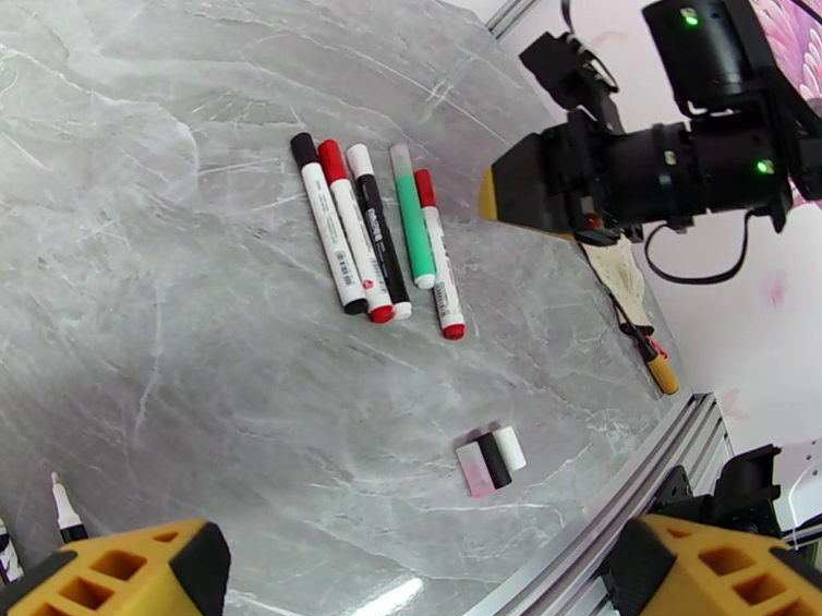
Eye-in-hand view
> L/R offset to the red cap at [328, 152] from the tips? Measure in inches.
Left by 2.8 inches.
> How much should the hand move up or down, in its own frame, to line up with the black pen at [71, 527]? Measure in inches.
Down by 2.6 inches.
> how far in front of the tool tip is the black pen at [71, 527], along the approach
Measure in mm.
About 29 millimeters.
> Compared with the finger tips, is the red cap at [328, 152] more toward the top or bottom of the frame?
Top.
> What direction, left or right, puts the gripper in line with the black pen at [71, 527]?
Left.
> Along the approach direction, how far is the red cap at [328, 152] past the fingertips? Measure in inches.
About 11.1 inches.
